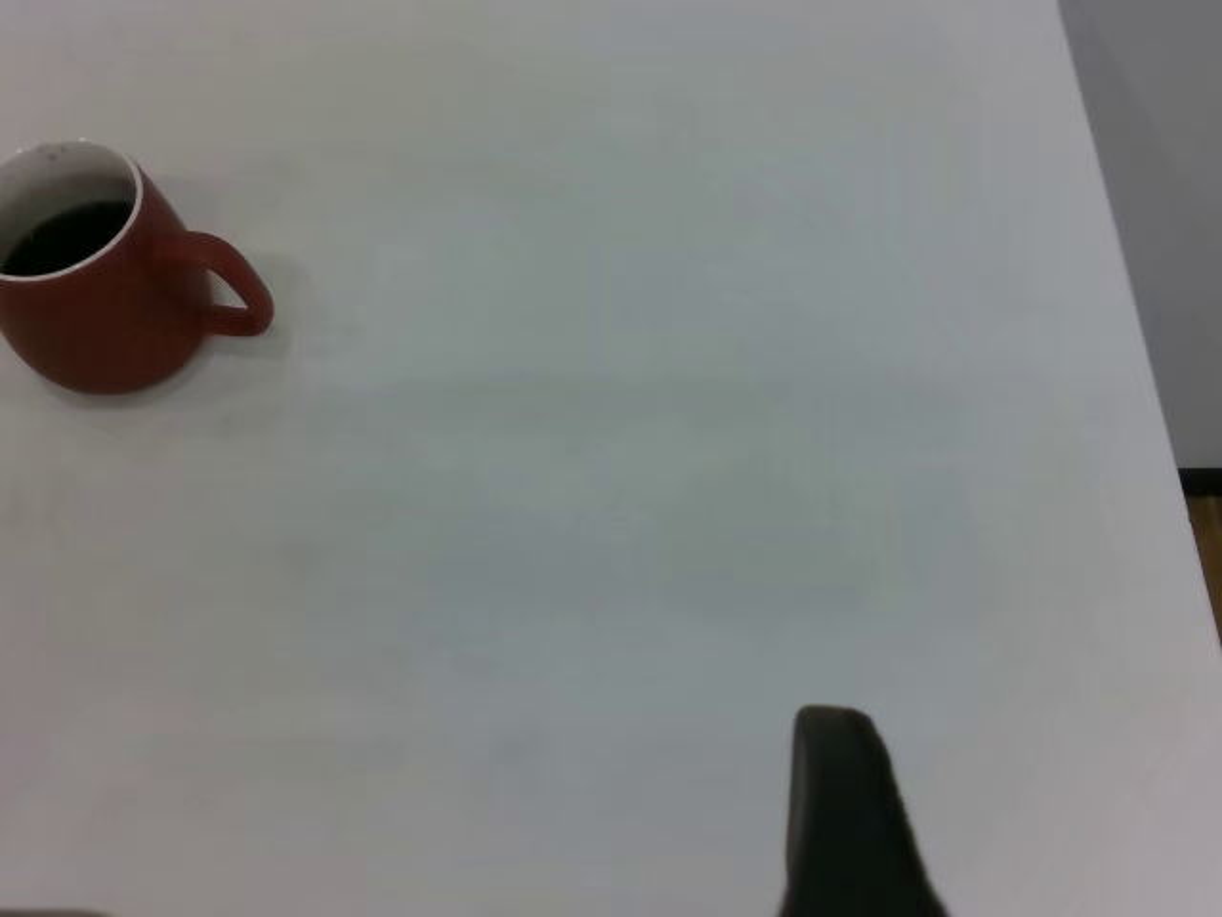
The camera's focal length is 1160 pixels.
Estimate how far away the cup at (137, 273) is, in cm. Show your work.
Real size ≈ 10.8 cm
Endpoints: (137, 165), (137, 390)
Apparent size = 390 - 165 = 225 px
Distance from the camera = focal length × real size / apparent size = 1160 × 10.8 / 225 = 55.7 cm
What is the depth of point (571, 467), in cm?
54.9
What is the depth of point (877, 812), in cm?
10.1
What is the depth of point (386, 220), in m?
0.621
